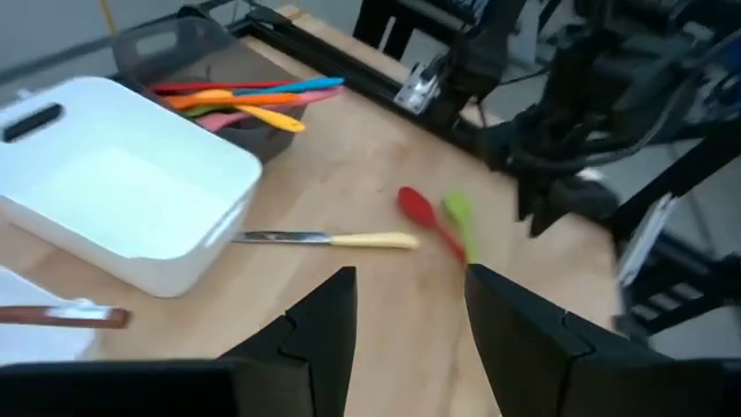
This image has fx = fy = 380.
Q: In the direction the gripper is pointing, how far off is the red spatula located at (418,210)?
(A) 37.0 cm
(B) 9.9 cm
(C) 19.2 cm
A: (A) 37.0 cm
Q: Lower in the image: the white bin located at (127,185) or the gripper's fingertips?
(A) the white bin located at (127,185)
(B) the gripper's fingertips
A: (B) the gripper's fingertips
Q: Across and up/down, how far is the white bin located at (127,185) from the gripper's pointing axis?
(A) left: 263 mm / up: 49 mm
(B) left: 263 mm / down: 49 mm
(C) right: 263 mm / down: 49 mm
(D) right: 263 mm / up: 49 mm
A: (B) left: 263 mm / down: 49 mm
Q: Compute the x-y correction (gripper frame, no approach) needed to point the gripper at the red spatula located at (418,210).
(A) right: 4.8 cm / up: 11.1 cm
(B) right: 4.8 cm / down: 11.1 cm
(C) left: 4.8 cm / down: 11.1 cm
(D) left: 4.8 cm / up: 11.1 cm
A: (B) right: 4.8 cm / down: 11.1 cm
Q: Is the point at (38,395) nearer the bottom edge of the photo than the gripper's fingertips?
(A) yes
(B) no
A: (A) yes
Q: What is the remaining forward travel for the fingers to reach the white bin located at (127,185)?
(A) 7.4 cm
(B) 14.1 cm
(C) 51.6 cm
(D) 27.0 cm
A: (D) 27.0 cm
